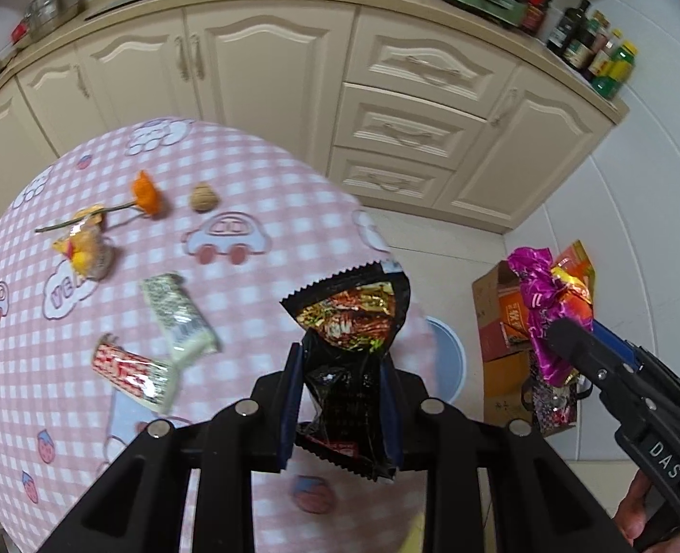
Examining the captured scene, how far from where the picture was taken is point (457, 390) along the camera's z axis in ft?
2.060

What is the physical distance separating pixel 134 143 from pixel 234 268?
209mm

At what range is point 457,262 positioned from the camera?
108.8cm

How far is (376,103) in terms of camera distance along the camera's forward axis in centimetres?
66.8

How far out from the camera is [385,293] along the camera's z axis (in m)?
0.107

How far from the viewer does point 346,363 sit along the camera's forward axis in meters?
0.111

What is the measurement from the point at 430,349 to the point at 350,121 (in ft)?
2.347

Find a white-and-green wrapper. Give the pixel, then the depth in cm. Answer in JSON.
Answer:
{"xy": [178, 314], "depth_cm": 17.4}

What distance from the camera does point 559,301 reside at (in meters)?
0.122

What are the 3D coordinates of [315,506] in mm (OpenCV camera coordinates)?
(-15, 147, 146)

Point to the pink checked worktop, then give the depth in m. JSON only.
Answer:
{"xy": [257, 186], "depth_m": 0.234}

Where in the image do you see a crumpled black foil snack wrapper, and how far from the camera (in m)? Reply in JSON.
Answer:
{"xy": [352, 339], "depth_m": 0.111}

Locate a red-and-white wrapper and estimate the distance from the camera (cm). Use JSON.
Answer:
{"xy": [135, 373], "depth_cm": 15.5}

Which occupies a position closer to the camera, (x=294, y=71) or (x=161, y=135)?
(x=161, y=135)

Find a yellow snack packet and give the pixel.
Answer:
(82, 247)

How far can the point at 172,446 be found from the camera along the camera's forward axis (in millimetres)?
59

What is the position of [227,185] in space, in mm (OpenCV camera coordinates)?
(-96, -78, 231)

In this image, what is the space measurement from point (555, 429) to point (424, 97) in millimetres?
991

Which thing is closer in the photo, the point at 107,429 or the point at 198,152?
the point at 107,429

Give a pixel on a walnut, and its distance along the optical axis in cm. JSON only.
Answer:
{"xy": [204, 198], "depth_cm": 21.1}

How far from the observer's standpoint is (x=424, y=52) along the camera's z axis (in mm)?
513

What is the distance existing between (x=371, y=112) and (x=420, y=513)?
0.816 metres
